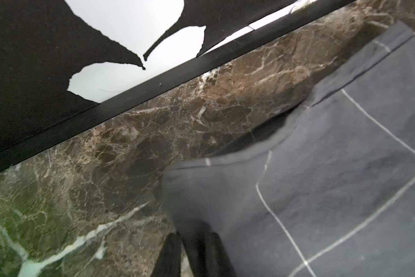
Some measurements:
**Question:** To point the jaws dead-on at the pillowcase at (354, 188), how much should they move horizontally and vertically in the tool frame?
**Answer:** 0.092 meters right / 0.011 meters up

**Question:** How far does the arm still need to advance before the fingertips are even with the pillowcase at (354, 188)?
**Answer:** 0.023 meters

